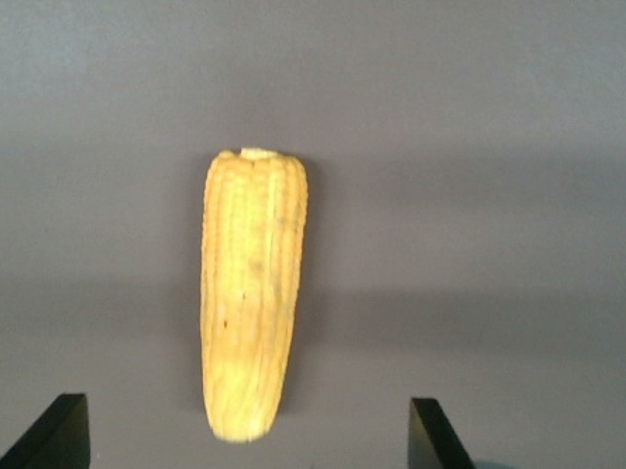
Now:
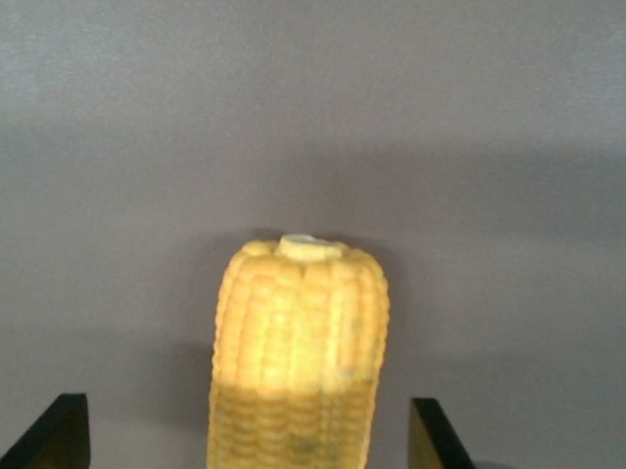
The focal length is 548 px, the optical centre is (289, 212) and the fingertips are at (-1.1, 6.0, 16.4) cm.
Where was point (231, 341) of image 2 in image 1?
[213, 208]
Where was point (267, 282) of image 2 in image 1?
[232, 170]
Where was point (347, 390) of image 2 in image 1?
[281, 233]
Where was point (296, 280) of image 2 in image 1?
[249, 168]
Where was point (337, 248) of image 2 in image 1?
[275, 153]
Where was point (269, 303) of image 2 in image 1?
[234, 181]
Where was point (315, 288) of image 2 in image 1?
[260, 171]
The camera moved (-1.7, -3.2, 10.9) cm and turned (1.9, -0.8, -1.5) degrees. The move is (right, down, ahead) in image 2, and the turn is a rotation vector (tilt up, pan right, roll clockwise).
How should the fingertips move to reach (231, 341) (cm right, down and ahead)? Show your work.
Same point in image 1: (213, 208)
Lens distortion: small
Without the rotation = (213, 208) rotated by (-1.9, 0.8, 1.5) degrees = (221, 224)
Parallax in y = 224 - 341 = -117 px
Pixels from centre = 224 - 212 = 12 px
Depth = (focal length · move down - pixels from centre · move ahead) / parallax = (548 · (-3.2) - 12 · 10.9) / (-117) = (-1753.6 - 130.8) / (-117) = -1884.4 / (-117) = 16.1 cm
Right of the camera = (x - centre x) · depth / focal length = (231 - 289) · 16.1 / 548 = -1.7 cm
Down from the camera = (y - centre y) · depth / focal length = (341 - 212) · 16.1 / 548 = 3.8 cm
Offset = (right, down, depth) - fingertips = (-1.7, 3.8, 16.1) - (-1.1, 6.0, 16.4) = (-0.6, -2.2, -0.3) cm
Is that point where the fingertips would close? no
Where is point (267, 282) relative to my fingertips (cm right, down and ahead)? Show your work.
Same point in image 1: (232, 170)
Lens distortion: small
Without the rotation = (232, 170) rotated by (-1.9, 0.8, 1.5) degrees = (241, 187)
Parallax in y = 187 - 282 = -95 px
Pixels from centre = 187 - 212 = -25 px
Depth = (focal length · move down - pixels from centre · move ahead) / parallax = (548 · (-3.2) - (-25) · 10.9) / (-95) = (-1753.6 - (-272.5)) / (-95) = -1481.1 / (-95) = 15.6 cm
Right of the camera = (x - centre x) · depth / focal length = (267 - 289) · 15.6 / 548 = -0.6 cm
Down from the camera = (y - centre y) · depth / focal length = (282 - 212) · 15.6 / 548 = 2.0 cm
Offset = (right, down, depth) - fingertips = (-0.6, 2.0, 15.6) - (-1.1, 6.0, 16.4) = (0.5, -4.0, -0.8) cm
Is that point where the fingertips would close? no
